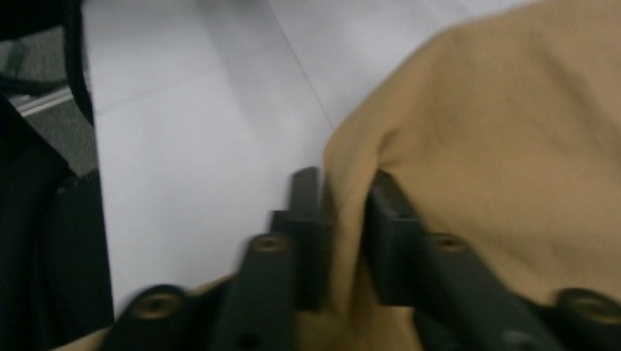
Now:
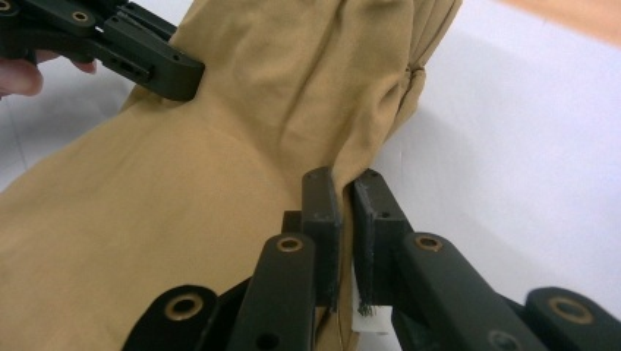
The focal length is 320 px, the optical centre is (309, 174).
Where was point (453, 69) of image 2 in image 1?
out of view
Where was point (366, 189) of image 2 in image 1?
on the gripper
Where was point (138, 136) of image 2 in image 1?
out of view
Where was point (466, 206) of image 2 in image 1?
out of view
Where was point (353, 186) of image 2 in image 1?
on the gripper
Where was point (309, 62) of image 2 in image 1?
out of view
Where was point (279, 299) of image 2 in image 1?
on the gripper
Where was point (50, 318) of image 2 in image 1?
out of view
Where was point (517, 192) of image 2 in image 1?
out of view
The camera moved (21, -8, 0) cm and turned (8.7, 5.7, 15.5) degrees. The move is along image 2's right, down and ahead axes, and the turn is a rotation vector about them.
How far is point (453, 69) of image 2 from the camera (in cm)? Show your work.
In image 1: out of view, so can't triangulate
Depth ≈ 18.6 cm
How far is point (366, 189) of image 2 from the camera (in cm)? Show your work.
In image 1: it moves with the camera, so can't triangulate
Depth ≈ 8.6 cm
